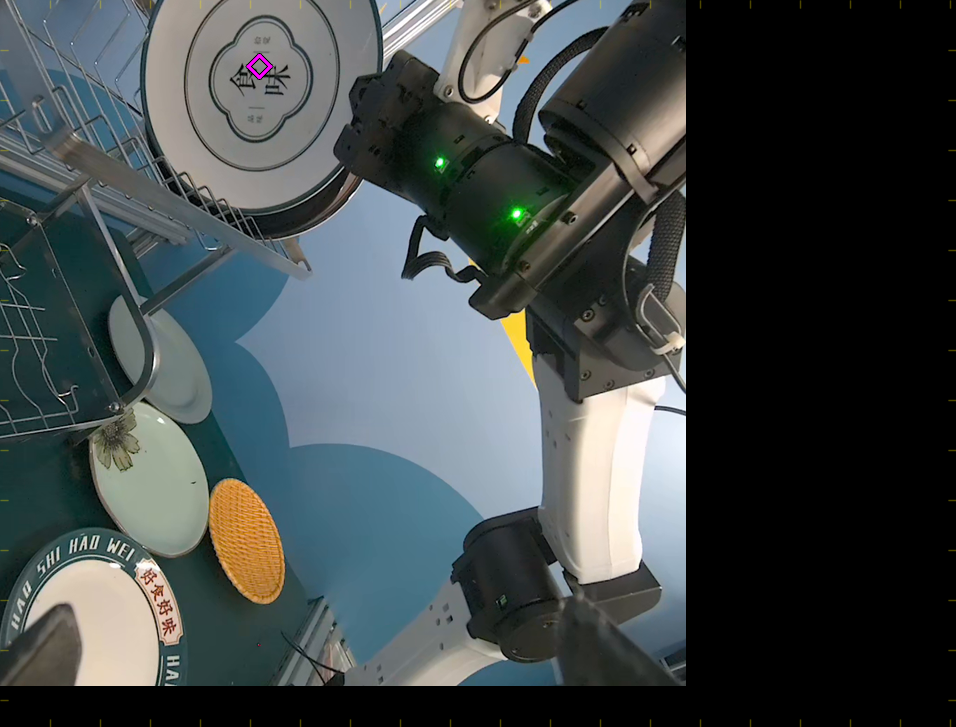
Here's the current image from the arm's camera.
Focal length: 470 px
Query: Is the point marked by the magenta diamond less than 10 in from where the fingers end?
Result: No.
